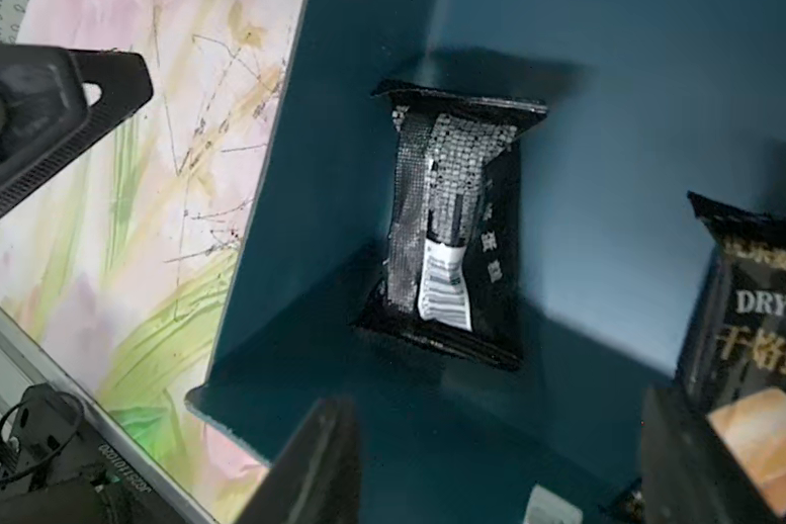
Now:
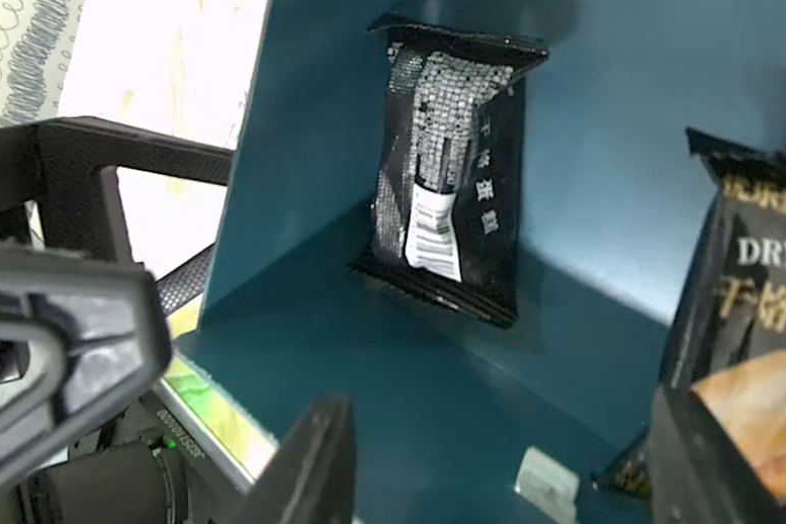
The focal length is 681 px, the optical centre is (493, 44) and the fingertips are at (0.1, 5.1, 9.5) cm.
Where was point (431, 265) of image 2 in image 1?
[442, 316]
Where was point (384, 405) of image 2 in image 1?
[394, 453]
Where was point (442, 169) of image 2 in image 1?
[455, 223]
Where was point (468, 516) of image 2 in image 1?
out of view
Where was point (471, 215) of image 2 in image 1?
[479, 266]
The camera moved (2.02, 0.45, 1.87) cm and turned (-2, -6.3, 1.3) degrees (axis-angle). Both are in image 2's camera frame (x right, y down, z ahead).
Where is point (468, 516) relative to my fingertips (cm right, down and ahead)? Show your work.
Same point in image 1: out of view, so can't triangulate
Estimated depth ~ 14.5 cm
Right of the camera ~ -0.5 cm
Down from the camera ~ 9.4 cm
Offset = (right, down, depth) - fingertips = (-0.5, 9.4, 14.5) - (0.1, 5.1, 9.5) = (-0.6, 4.3, 5.0) cm
Would closing now pinch that exact spot? no
